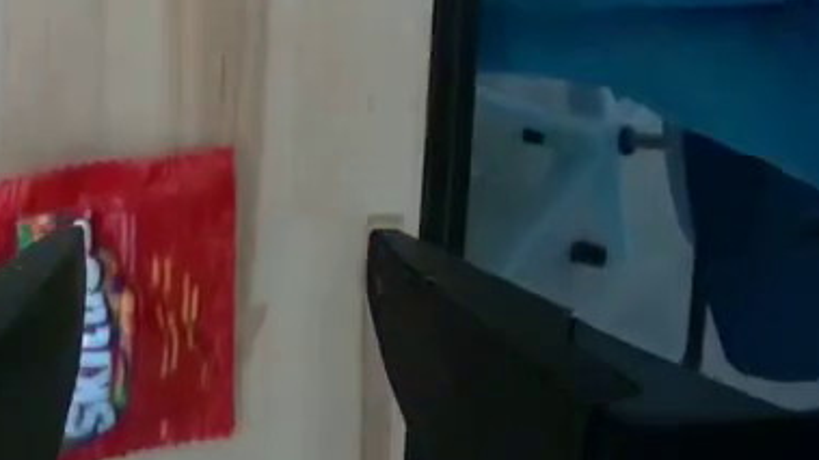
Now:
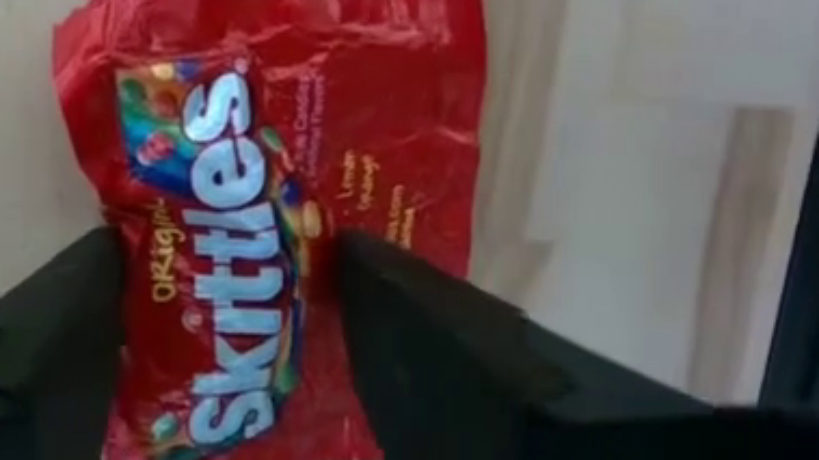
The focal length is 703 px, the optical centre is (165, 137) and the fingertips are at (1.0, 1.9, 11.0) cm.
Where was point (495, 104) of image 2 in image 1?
[236, 224]
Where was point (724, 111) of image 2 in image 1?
[361, 216]
